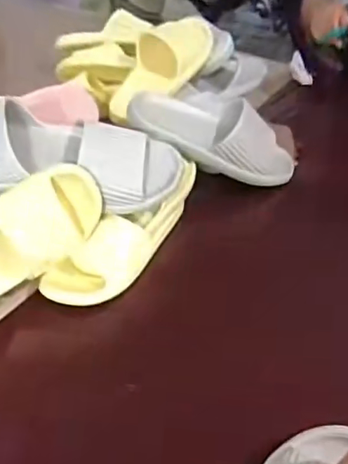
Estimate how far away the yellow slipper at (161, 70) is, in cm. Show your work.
Edges: (109, 102), (213, 39)
Actual size across the view ~ 21.9 cm
Size in the image = sqrt((213 - 109)**2 + (102 - 39)**2) = 122 px
Focal length ~ 500 px
Distance = focal length * actual size / size in the image = 500 * 21.9 / 122 = 89.8 cm
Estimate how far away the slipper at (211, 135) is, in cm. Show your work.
Edges: (127, 108), (294, 161)
Actual size across the view ~ 26.5 cm
Size in the image = sqrt((294 - 127)**2 + (161 - 108)**2) = 175 px
Distance = focal length * actual size / size in the image = 500 * 26.5 / 175 = 75.7 cm
